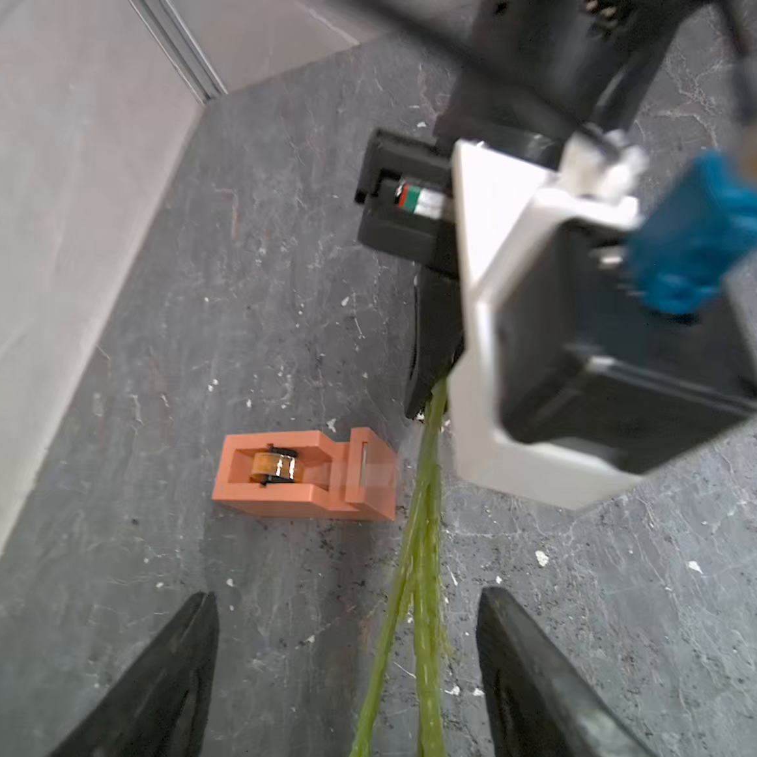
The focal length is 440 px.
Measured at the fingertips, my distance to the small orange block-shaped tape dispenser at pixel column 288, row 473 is 19.0 cm.
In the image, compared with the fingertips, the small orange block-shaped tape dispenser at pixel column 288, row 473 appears higher.
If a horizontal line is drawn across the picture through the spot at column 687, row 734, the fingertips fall above it.
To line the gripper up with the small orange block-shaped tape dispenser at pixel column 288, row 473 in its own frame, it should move 3.7 cm to the left and 9.3 cm down.
